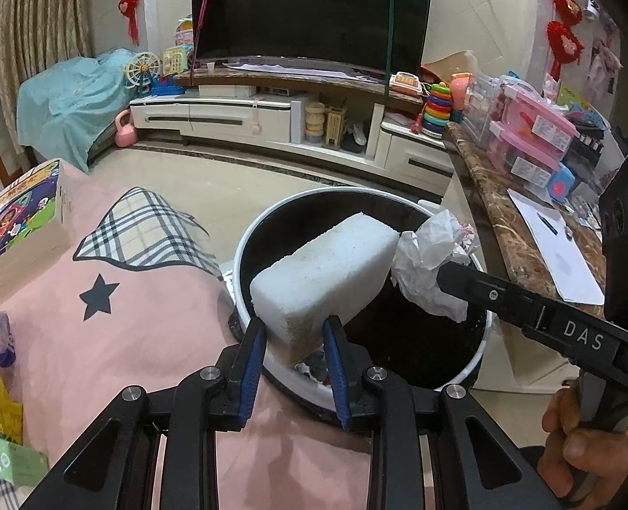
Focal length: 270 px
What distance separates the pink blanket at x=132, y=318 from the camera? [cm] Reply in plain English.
The pink blanket at x=132, y=318 is at a depth of 16.4 cm.

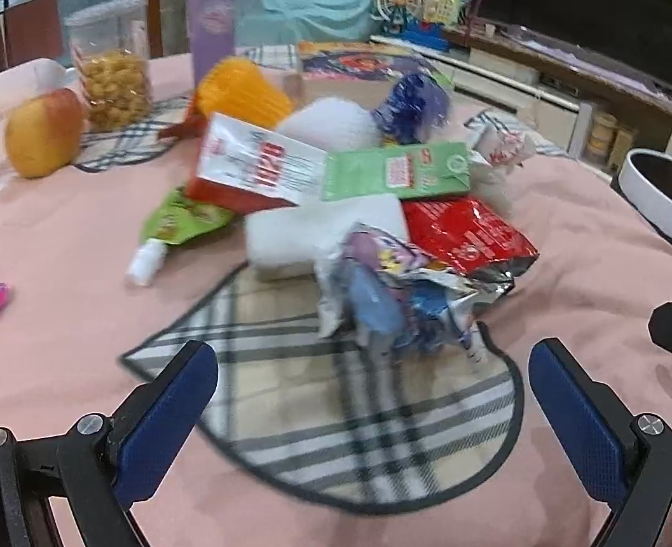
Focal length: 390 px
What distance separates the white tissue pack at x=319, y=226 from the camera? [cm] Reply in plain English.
The white tissue pack at x=319, y=226 is at a depth of 18.9 cm.

